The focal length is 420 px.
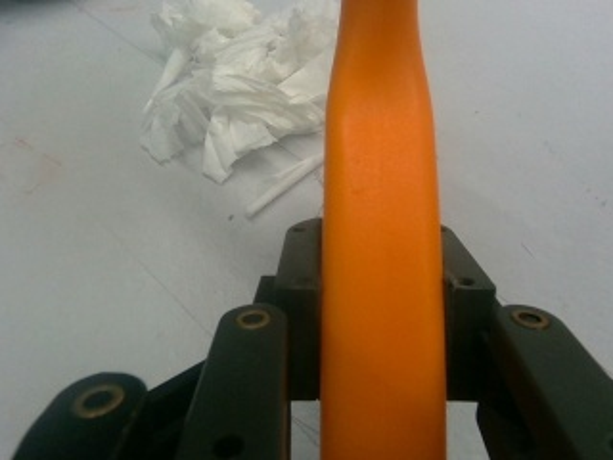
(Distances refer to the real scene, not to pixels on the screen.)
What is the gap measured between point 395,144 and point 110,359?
15.9 cm

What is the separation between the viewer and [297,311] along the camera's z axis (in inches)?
3.01

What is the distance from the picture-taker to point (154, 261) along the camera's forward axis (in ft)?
0.658

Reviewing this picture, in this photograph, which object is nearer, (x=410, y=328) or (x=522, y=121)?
(x=410, y=328)

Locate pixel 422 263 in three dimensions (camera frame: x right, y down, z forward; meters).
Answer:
(0.021, 0.006, 0.074)

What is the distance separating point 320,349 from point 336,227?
23 mm

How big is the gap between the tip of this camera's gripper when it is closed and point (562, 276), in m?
0.114

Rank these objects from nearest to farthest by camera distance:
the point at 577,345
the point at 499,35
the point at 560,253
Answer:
1. the point at 577,345
2. the point at 560,253
3. the point at 499,35

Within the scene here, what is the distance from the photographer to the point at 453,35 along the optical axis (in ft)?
0.831

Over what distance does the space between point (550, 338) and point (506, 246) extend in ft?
0.427

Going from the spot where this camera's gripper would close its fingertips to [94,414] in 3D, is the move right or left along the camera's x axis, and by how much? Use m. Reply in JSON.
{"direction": "left", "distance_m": 0.043}

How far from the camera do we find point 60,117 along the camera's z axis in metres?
0.257

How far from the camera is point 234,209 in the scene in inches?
8.25

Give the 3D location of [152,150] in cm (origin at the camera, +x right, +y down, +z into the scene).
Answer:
(-8.5, -4.4, 23.5)

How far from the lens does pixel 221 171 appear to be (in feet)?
0.717

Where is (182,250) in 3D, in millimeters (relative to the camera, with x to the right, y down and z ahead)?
(-58, 10, 202)

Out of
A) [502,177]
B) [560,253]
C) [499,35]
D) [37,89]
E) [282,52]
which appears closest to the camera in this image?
[560,253]

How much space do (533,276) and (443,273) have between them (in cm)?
12.0

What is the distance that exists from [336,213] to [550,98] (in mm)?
203

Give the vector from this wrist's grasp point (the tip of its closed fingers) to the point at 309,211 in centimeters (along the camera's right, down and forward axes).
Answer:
(-1.3, -1.5, 9.2)

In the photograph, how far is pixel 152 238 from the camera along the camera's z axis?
20.7 cm

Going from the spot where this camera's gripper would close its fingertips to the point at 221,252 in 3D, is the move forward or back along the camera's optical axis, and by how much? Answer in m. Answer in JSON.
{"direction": "forward", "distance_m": 0.087}

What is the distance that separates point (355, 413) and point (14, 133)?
273mm

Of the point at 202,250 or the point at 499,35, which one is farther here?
the point at 499,35

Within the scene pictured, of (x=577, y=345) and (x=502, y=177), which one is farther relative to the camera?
(x=502, y=177)

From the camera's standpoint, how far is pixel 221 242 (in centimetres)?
20.2

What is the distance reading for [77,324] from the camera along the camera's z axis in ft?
0.624
